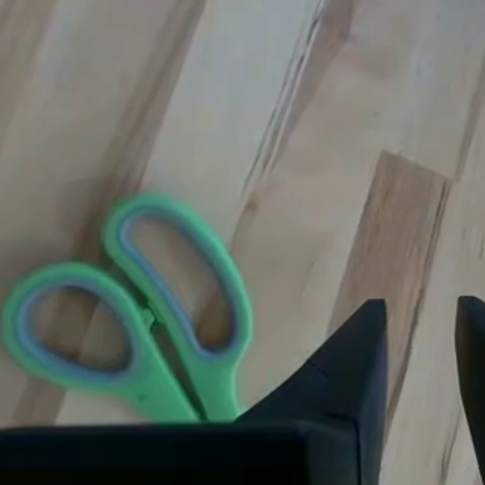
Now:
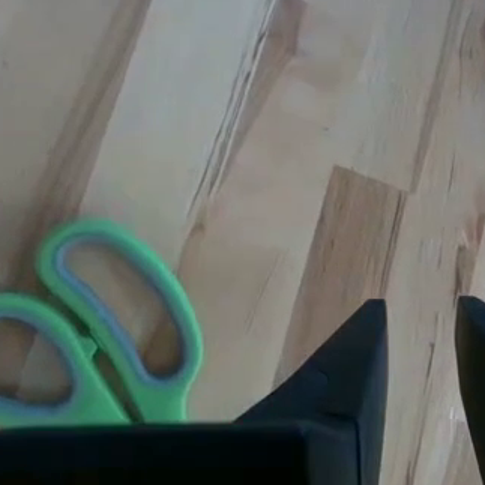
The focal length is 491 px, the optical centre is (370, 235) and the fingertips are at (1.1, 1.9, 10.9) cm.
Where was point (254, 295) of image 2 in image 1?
[302, 275]
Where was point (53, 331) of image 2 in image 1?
[114, 300]
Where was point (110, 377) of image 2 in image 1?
[165, 348]
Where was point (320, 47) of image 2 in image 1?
[372, 34]
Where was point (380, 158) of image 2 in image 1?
[427, 145]
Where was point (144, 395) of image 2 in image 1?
[197, 368]
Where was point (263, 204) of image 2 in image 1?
[313, 186]
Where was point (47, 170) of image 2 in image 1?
[112, 144]
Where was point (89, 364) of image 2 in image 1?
[146, 334]
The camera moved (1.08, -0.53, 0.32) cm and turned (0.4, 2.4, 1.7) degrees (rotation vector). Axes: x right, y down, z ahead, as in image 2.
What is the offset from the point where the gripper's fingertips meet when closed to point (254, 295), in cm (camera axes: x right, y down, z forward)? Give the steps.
In image 1: (302, 275)
Lens distortion: small
Corrected for the turn = (302, 275) rotated by (-0.4, -2.4, -1.7) degrees = (282, 281)
Disparity in x = 282 - 254 = 28 px
Pixels from centre = 282 - 370 = -88 px
Depth = (focal length * move right - pixels from centre * move ahead) / disparity = (491 * 1.08 - (-88) * 0.32) / 28 = (530.28 - (-28.16)) / 28 = 558.44 / 28 = 19.9 cm
Right of the camera = (x - centre x) * depth / focal length = (254 - 370) * 19.9 / 491 = -4.7 cm
Down from the camera = (y - centre y) * depth / focal length = (295 - 235) * 19.9 / 491 = 2.4 cm
From the fingertips = (right, down, depth) - fingertips = (-4.7, 2.4, 19.9) - (1.1, 1.9, 10.9) = (-5.8, 0.5, 9.0) cm
Would the fingertips close on that exact spot? no
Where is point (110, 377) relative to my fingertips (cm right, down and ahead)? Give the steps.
In image 1: (165, 348)
Lens distortion: small
Corrected for the turn = (165, 348) rotated by (-0.4, -2.4, -1.7) degrees = (144, 360)
Disparity in x = 144 - 110 = 34 px
Pixels from centre = 144 - 370 = -226 px
Depth = (focal length * move right - pixels from centre * move ahead) / disparity = (491 * 1.08 - (-226) * 0.32) / 34 = (530.28 - (-72.32)) / 34 = 602.6 / 34 = 17.7 cm
Right of the camera ≈ -9.5 cm
Down from the camera ≈ 5.2 cm
From the fingertips = (right, down, depth) - fingertips = (-9.5, 5.2, 17.7) - (1.1, 1.9, 10.9) = (-10.6, 3.3, 6.8) cm
Would the fingertips close on that exact spot? no
